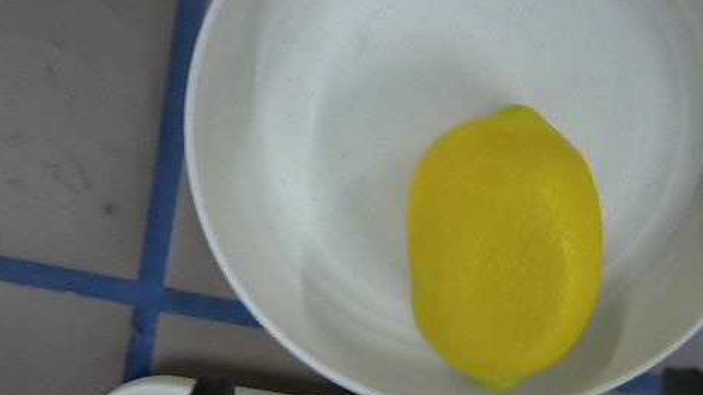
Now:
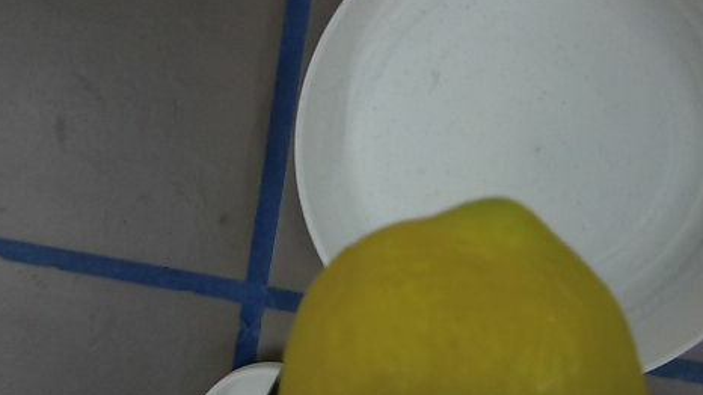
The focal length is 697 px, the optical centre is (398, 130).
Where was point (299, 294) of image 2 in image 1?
[198, 295]
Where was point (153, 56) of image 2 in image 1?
[19, 11]
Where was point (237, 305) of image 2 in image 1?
[128, 308]
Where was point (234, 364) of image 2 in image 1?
[125, 376]
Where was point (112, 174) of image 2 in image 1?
out of view
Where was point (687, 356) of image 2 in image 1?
[655, 370]
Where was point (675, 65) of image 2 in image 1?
[646, 33]
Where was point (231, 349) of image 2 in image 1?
[121, 359]
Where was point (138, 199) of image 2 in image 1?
[6, 184]
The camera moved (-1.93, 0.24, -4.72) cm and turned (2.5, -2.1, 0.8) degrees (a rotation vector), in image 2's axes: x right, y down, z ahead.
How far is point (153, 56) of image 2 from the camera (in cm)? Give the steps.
In image 1: (19, 11)
Lens distortion: small
With the camera's turn undone = (19, 11) rotated by (-2.5, 2.1, -0.8) degrees = (52, 49)
Shift in x = 52 - 153 = -101 px
Pixels from centre = 52 - 398 = -346 px
Depth = (focal length × move right - pixels from centre × move ahead) / shift = (697 × (-1.93) - (-346) × (-4.72)) / (-101) = (-1345.21 - 1633.12) / (-101) = -2978.33 / (-101) = 29.5 cm
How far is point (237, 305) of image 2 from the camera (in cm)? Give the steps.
In image 1: (128, 308)
Lens distortion: small
With the camera's turn undone = (128, 308) rotated by (-2.5, 2.1, -0.8) degrees = (157, 342)
Shift in x = 157 - 237 = -80 px
Pixels from centre = 157 - 398 = -241 px
Depth = (focal length × move right - pixels from centre × move ahead) / shift = (697 × (-1.93) - (-241) × (-4.72)) / (-80) = (-1345.21 - 1137.52) / (-80) = -2482.73 / (-80) = 31.0 cm
